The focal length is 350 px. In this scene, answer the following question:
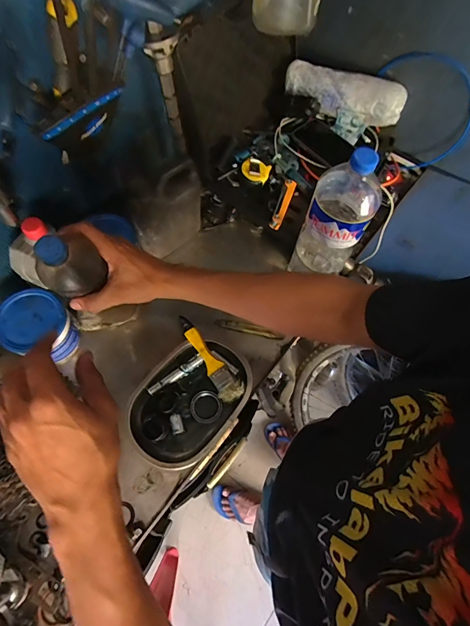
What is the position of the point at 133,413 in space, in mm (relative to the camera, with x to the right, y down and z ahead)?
(-165, 162, 559)

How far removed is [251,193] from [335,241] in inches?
10.93

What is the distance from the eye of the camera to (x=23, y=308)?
1.760 ft

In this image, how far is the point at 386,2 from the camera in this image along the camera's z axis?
70.3 centimetres

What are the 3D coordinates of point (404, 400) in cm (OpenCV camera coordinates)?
(16.0, 8.2, 32.7)

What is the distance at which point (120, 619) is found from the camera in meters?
0.249

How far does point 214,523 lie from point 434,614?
1.197 meters

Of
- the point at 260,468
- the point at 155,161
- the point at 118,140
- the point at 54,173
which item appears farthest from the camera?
the point at 260,468

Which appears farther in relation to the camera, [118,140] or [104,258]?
[118,140]

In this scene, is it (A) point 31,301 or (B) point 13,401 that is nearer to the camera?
(B) point 13,401

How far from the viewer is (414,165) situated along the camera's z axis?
2.604 ft

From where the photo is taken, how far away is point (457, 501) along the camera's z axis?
0.208m

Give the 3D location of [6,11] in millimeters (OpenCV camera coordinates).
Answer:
(-248, -326, 374)

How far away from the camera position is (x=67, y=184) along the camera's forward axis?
0.557 meters

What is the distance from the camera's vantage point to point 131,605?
0.254 meters

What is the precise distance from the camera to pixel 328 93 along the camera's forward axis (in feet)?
2.363

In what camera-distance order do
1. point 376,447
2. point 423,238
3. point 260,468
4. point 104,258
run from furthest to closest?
1. point 260,468
2. point 423,238
3. point 104,258
4. point 376,447

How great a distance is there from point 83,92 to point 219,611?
1463mm

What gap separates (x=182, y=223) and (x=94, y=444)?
0.458 m

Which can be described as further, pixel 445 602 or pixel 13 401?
pixel 13 401

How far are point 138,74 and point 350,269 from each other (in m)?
0.476

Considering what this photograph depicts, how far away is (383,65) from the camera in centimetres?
72.8

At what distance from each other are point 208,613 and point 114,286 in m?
1.250
